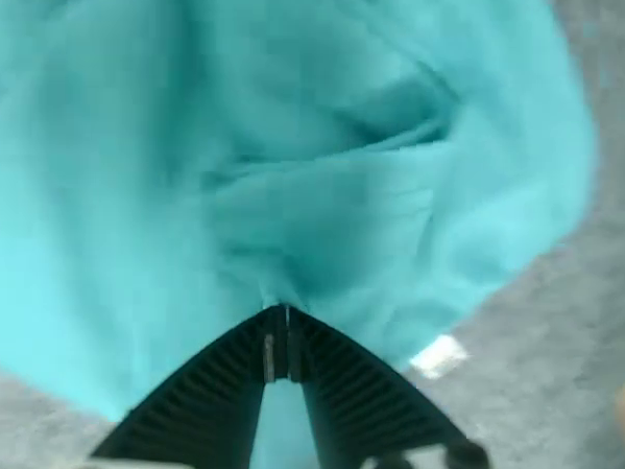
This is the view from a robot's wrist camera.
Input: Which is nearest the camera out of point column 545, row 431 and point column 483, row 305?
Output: Point column 483, row 305.
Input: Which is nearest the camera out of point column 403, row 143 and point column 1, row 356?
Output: Point column 403, row 143.
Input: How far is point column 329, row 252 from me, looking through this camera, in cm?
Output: It's about 13.9 centimetres away.
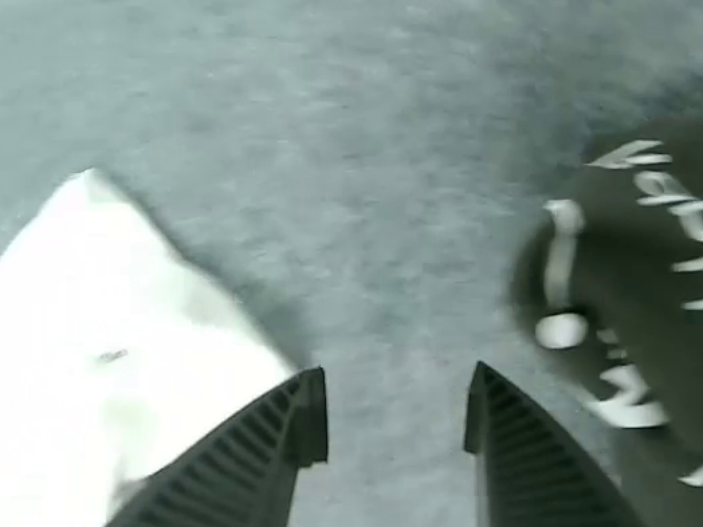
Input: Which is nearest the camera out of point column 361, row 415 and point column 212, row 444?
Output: Point column 212, row 444.
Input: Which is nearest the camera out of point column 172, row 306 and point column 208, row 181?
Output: Point column 172, row 306.
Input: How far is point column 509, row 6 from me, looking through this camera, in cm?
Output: It's about 25.9 centimetres away.
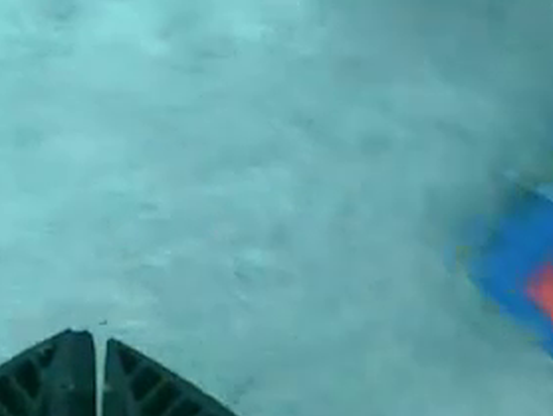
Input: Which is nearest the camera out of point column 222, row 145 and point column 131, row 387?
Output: Point column 131, row 387.
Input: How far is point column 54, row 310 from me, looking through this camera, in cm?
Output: It's about 23.2 centimetres away.
